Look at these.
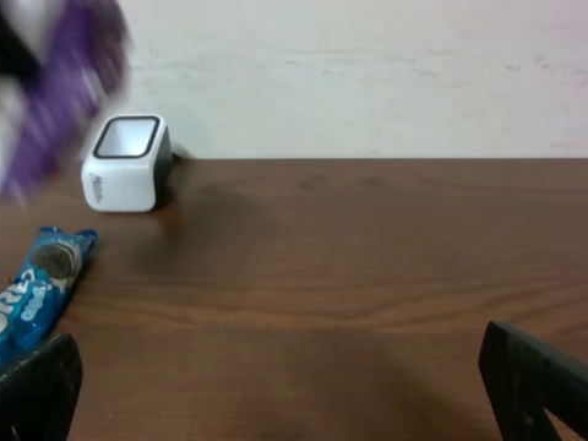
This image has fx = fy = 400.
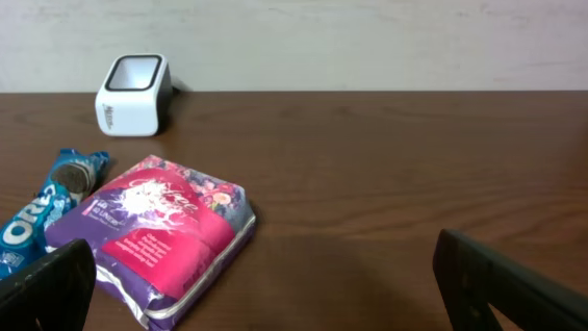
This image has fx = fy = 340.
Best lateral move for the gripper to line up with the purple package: left.
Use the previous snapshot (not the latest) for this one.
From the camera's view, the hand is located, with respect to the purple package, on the right.
